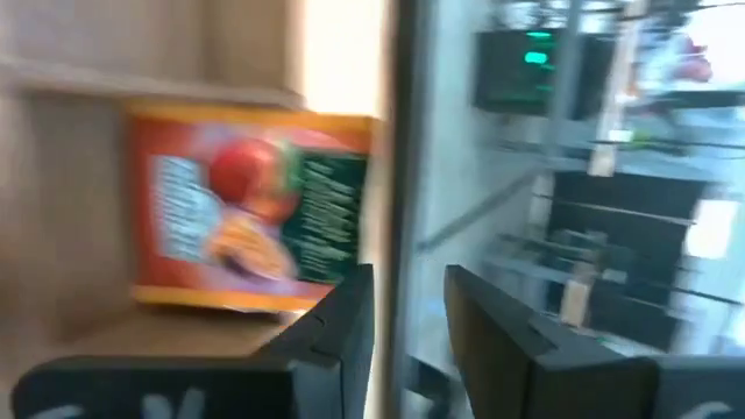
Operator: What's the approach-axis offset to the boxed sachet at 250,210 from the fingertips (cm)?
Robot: 2.1 cm ahead.
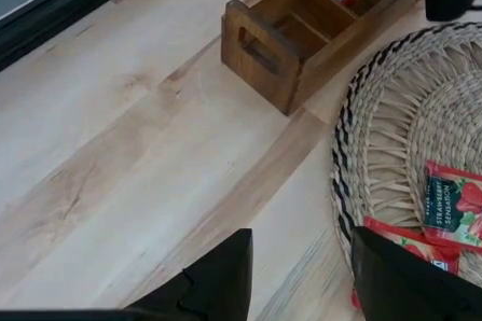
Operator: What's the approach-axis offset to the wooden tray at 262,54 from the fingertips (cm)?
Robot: 17.7 cm ahead.
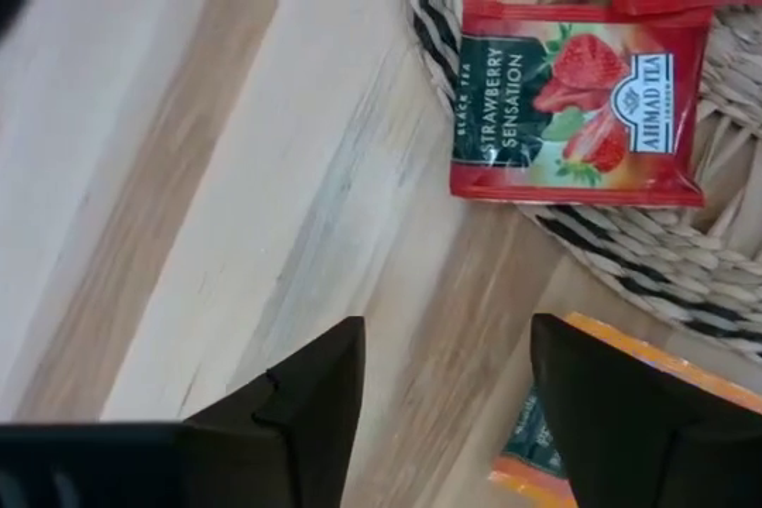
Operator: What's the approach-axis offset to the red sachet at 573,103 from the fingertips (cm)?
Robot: 5.2 cm ahead.
